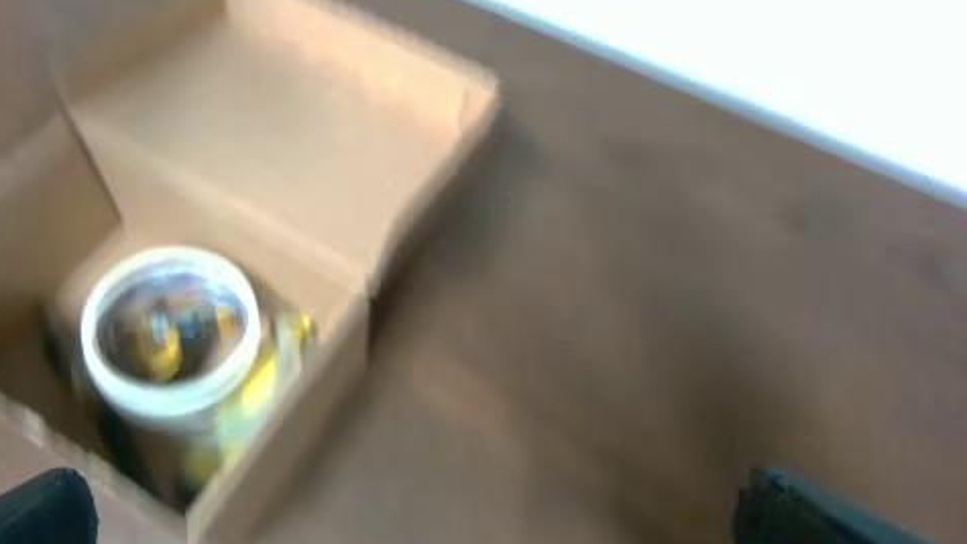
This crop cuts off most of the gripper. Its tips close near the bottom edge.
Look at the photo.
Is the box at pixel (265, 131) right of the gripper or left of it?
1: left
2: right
1
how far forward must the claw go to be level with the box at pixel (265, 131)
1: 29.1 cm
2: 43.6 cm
1
